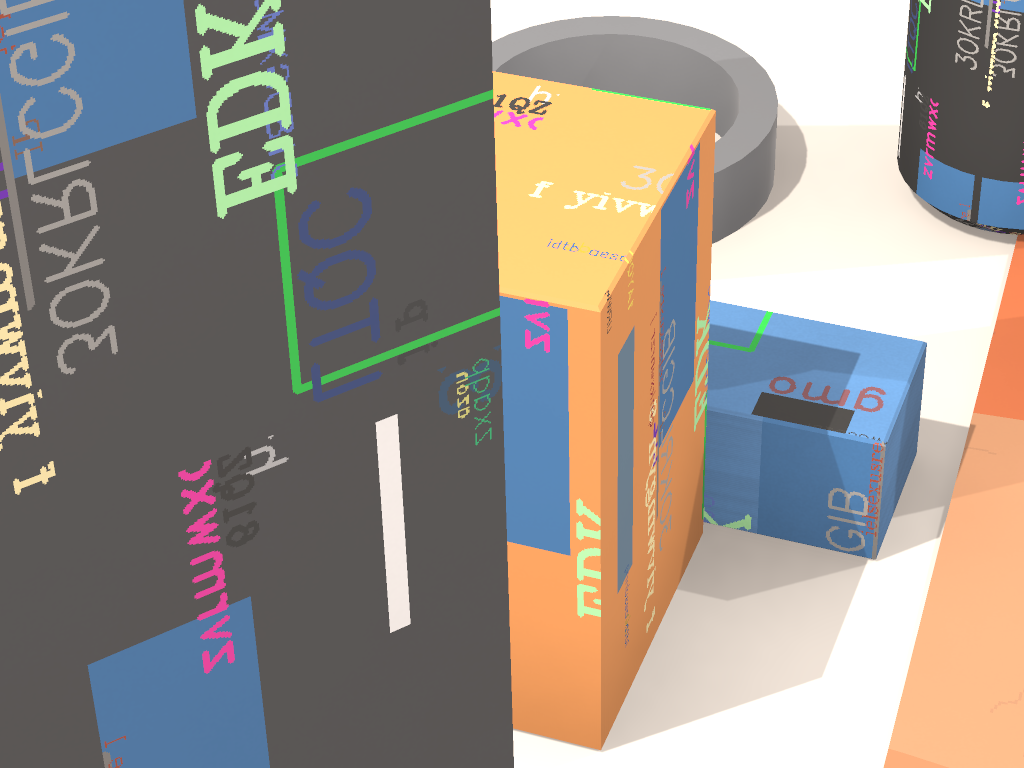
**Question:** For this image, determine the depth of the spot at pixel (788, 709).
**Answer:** about 23.4 inches

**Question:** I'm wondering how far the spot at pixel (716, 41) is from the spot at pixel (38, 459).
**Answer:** about 18.2 inches

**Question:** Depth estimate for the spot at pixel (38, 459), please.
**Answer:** about 13.9 inches

